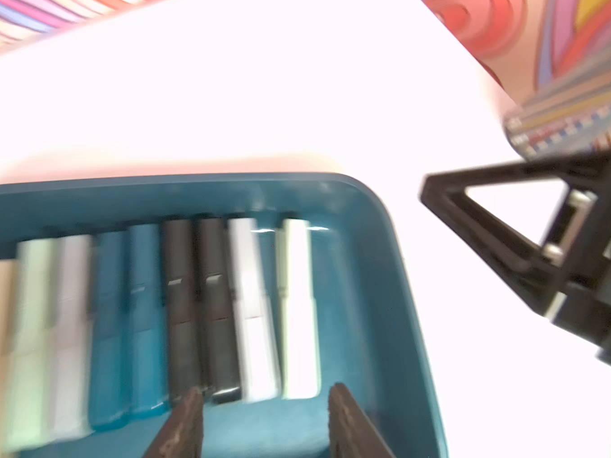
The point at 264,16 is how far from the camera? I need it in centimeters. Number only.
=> 39.7
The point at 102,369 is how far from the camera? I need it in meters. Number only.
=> 0.199
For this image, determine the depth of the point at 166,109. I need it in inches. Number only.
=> 12.4
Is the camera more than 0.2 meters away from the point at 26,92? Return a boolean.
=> True
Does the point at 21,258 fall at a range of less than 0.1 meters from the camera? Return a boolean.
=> False
